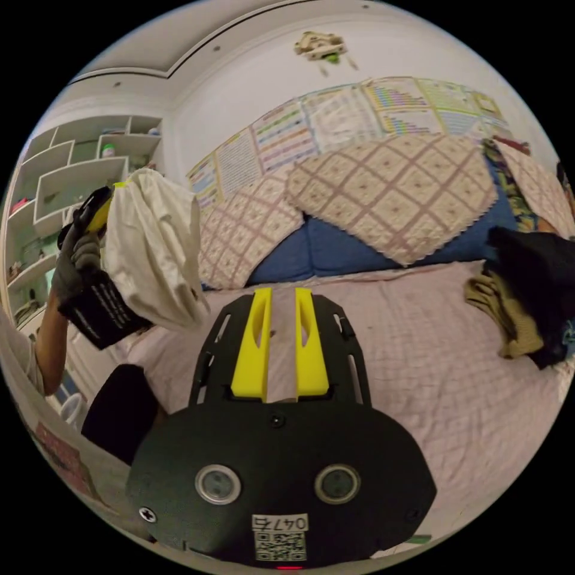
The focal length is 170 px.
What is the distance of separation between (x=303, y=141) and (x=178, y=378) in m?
1.56

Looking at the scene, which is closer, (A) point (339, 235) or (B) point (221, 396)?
(B) point (221, 396)

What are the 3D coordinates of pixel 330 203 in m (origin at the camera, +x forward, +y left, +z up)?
(0.690, -0.190, 0.393)

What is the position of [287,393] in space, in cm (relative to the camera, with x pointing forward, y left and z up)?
(24.5, 0.3, -16.9)

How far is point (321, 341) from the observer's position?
78 mm

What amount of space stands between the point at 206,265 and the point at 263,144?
3.677 ft

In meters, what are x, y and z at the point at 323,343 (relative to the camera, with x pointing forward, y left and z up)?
(0.077, -0.016, -0.026)

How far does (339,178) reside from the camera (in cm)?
65.5

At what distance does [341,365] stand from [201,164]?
7.229 ft

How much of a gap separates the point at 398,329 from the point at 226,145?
1946 millimetres

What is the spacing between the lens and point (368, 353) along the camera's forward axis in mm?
281

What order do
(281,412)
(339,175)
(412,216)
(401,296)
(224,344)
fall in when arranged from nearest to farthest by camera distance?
(281,412)
(224,344)
(401,296)
(412,216)
(339,175)

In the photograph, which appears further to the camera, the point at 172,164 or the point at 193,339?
the point at 172,164

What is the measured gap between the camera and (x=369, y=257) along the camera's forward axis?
0.63 meters

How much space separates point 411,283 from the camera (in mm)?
465

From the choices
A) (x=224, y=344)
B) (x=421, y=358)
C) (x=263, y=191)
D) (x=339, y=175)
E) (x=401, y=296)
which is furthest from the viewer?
(x=263, y=191)

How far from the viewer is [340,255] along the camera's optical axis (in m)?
0.69

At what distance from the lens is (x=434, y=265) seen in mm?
505

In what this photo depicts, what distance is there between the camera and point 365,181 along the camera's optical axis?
593 mm

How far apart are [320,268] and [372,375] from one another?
2.000ft

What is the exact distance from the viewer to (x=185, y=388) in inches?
11.66

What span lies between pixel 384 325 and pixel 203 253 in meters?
1.17

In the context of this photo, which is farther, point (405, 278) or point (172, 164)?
point (172, 164)
